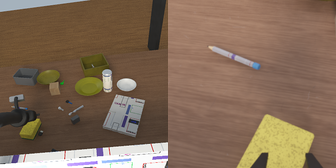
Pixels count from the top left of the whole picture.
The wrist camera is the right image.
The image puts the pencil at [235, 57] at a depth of 31.7 cm.
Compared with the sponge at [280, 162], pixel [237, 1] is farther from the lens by 23.6 cm.
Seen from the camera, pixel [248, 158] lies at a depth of 19.3 cm.
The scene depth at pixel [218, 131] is 25.9 cm.
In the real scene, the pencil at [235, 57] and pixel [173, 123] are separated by 14.0 cm, point to point.
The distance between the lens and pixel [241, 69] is 31.3 cm.
